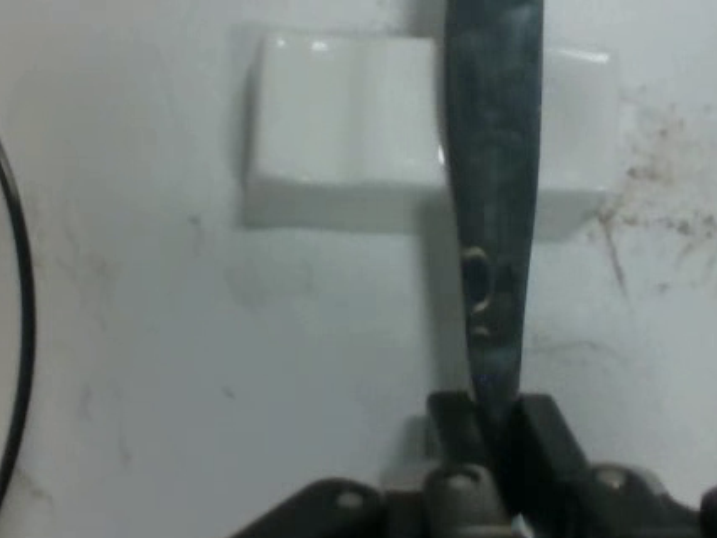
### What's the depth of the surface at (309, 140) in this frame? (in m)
0.195

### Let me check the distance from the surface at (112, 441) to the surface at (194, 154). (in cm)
6.0

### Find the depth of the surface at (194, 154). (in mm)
208

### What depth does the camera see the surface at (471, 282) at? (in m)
0.184

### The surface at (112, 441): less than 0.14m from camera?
no

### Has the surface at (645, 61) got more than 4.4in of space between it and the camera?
yes

